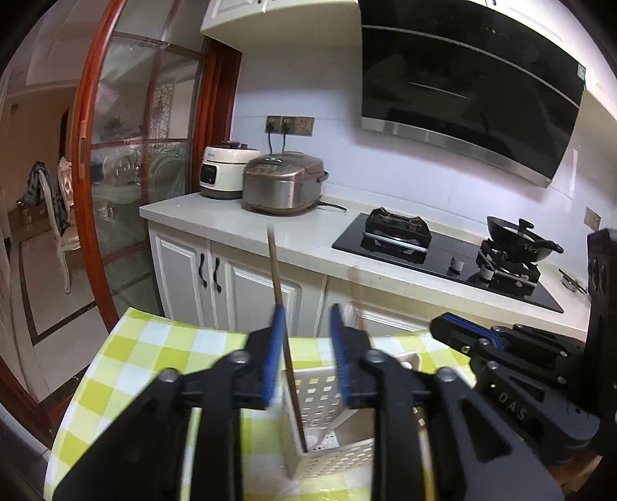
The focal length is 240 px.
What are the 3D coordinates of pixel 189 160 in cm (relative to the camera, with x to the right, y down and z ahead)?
(-66.3, -52.2, 114.4)

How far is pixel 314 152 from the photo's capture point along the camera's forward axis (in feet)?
3.460

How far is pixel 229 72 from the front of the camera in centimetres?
99.5

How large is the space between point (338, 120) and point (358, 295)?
81.0cm

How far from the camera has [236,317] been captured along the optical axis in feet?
2.578

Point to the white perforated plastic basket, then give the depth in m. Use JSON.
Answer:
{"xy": [327, 389], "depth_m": 0.213}

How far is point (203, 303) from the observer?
0.830 metres

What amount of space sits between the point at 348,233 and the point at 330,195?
440 millimetres

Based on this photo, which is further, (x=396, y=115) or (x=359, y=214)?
(x=359, y=214)

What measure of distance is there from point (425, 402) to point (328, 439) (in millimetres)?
266

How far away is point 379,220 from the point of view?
709mm

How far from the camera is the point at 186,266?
2.580 ft

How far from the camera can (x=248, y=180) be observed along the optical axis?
778 mm

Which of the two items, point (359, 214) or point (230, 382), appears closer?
point (230, 382)

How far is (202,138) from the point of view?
110.7cm

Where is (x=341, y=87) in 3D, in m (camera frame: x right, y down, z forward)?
(0.153, -0.763, 0.892)

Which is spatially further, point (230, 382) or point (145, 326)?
point (145, 326)

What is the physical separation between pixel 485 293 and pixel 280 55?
4.421 ft
